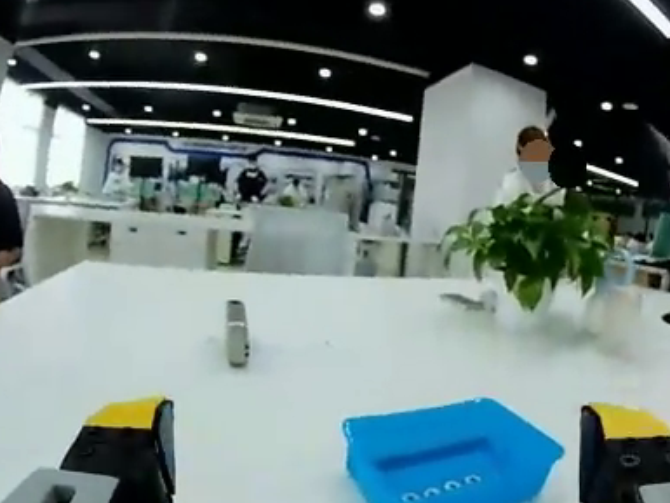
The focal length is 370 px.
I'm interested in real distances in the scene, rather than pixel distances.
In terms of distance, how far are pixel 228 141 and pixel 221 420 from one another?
17.407ft

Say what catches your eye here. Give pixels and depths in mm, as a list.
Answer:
- bench [204, 429]: 343 mm

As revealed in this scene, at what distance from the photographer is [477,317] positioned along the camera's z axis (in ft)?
2.748

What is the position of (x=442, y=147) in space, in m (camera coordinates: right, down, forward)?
(1.017, -0.992, 3.282)

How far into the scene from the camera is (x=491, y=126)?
2.881 metres

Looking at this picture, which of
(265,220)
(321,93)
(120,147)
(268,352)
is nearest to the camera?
(268,352)

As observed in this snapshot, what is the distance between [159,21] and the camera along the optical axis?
2.693 metres

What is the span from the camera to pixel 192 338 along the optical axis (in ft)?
1.887

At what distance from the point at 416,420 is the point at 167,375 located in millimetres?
326

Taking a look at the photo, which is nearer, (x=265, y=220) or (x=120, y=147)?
(x=265, y=220)

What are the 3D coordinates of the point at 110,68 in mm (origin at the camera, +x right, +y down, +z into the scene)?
(-3020, -2277, 3697)

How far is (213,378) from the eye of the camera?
1.496ft

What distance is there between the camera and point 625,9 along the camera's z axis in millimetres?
1533

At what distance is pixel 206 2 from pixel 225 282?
2784 mm

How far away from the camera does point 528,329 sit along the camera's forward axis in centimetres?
74.3

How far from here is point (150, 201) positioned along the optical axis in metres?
4.935

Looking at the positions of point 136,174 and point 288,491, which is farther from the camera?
point 136,174

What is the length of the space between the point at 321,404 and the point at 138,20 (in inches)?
146.27
